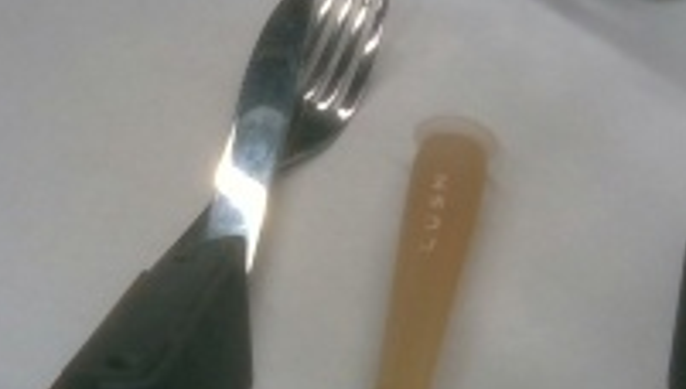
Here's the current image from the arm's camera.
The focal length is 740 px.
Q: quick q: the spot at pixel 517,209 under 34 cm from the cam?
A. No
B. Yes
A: B. Yes
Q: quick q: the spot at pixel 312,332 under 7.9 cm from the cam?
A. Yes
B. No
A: B. No
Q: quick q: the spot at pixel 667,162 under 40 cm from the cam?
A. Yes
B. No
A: A. Yes
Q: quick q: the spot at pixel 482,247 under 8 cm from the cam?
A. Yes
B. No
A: B. No
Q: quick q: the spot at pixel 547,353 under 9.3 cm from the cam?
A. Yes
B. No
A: B. No
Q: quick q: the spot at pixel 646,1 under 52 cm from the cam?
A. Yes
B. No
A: A. Yes
